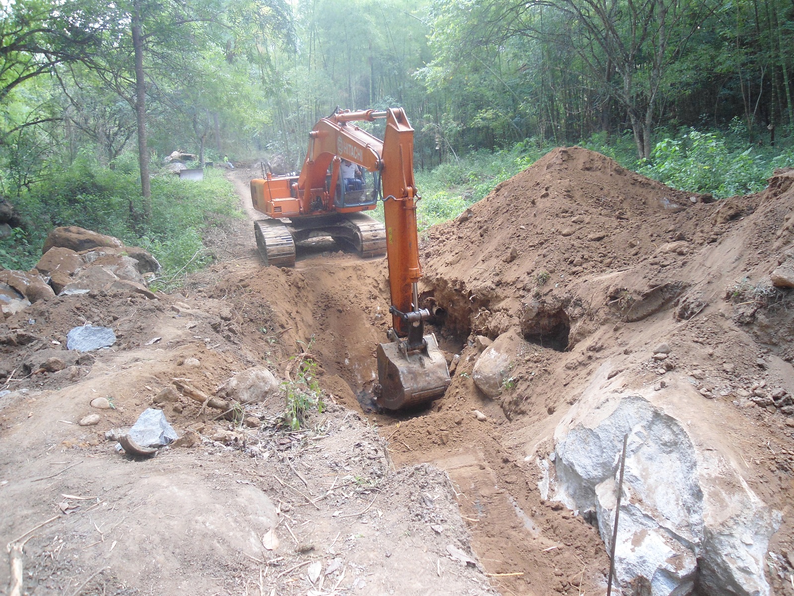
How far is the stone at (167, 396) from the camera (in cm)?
470.0
